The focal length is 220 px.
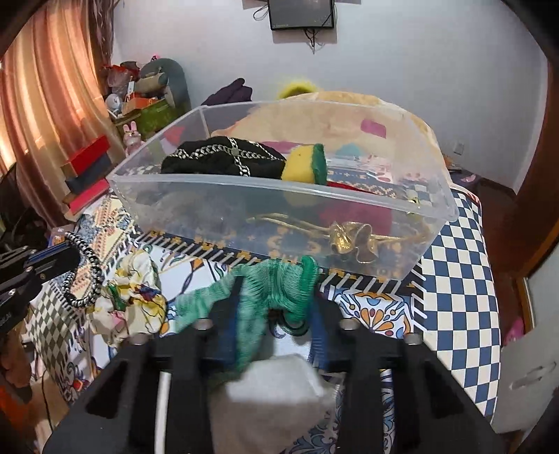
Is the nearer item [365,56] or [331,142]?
[331,142]

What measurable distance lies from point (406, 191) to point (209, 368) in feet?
0.74

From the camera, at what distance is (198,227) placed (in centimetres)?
16.4

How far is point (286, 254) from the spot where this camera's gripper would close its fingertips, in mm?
34

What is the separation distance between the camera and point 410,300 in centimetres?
12.6

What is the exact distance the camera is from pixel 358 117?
193 millimetres

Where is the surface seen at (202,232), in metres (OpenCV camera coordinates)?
(-0.057, 0.000, 0.169)

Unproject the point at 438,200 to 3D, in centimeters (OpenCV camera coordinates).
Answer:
(9.2, -1.7, 9.4)

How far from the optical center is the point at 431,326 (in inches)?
4.29

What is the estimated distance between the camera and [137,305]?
5.26 inches

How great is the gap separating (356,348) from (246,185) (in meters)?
0.09

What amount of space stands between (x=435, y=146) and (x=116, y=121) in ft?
6.50

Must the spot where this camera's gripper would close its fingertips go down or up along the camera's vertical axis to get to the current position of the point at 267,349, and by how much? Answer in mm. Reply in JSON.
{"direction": "down", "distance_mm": 36}

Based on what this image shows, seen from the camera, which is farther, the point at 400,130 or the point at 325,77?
the point at 325,77

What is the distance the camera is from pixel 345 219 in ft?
0.35

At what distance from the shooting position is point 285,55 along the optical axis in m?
1.07

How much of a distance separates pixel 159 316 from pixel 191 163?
11.7 cm

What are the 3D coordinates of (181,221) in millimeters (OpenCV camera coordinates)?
(-75, -8, 166)

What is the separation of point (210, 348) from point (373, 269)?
0.377ft

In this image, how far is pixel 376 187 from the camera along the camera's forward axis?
202mm

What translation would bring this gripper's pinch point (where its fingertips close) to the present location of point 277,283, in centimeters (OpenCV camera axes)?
(0.1, -0.8, -1.4)

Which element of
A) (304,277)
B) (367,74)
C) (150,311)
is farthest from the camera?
(367,74)

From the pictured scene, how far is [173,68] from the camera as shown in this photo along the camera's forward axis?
1.18 metres

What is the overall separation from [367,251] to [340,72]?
4.821 feet

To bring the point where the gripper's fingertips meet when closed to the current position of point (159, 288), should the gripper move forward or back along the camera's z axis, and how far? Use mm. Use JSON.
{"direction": "forward", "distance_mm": 28}

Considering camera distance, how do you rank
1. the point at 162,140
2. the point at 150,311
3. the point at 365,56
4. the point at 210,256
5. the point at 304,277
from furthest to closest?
the point at 365,56 → the point at 162,140 → the point at 210,256 → the point at 150,311 → the point at 304,277
